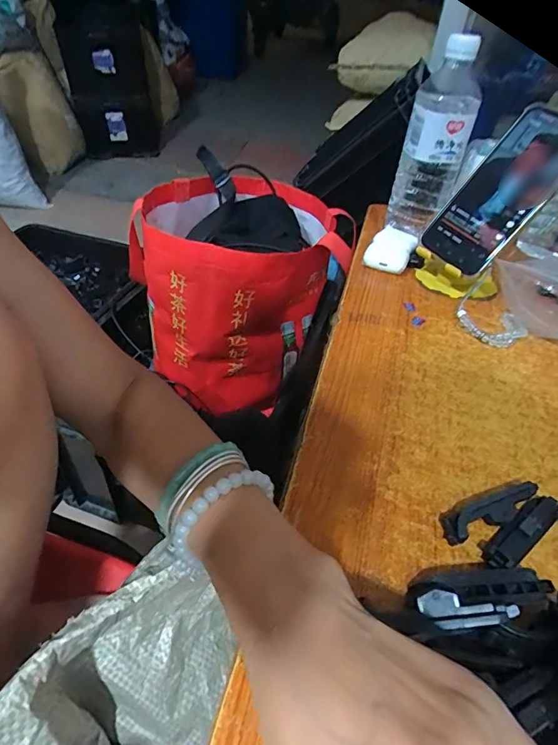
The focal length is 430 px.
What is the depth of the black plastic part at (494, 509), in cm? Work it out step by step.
Opposite edges: (442, 530), (538, 487)
Real size ~ 6.6 cm
Size in the image = sqrt((538 - 442)**2 + (530 - 487)**2) = 105 px
Distance from the camera = focal length * real size / size in the image = 430 * 6.6 / 105 = 27.0 cm
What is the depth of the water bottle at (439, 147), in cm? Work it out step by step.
Opposite edges: (470, 34), (407, 234)
Real size ~ 23.6 cm
Size in the image = sqrt((470 - 407)**2 + (234 - 34)**2) = 210 px
Distance from the camera = focal length * real size / size in the image = 430 * 23.6 / 210 = 48.3 cm
